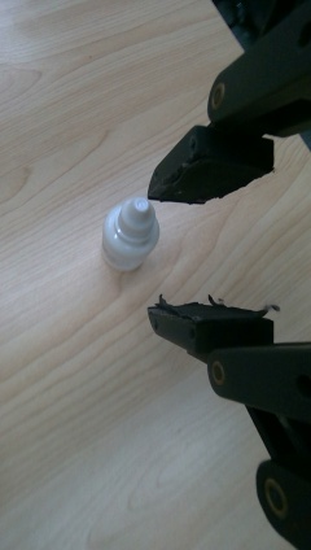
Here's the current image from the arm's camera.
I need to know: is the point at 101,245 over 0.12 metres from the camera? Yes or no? yes
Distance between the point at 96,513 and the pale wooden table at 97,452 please 0.034 metres or so.
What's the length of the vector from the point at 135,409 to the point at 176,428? Best guess: 0.031 metres.
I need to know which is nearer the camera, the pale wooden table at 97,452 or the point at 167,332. The point at 167,332 is nearer.
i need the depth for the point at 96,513 It's 0.170 metres away.
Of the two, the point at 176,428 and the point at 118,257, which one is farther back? The point at 176,428 sits farther back.
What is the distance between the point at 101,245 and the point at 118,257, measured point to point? I'd say 0.041 metres.
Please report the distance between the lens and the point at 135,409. I'd say 0.183 metres.
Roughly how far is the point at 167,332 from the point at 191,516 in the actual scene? Around 0.165 metres.
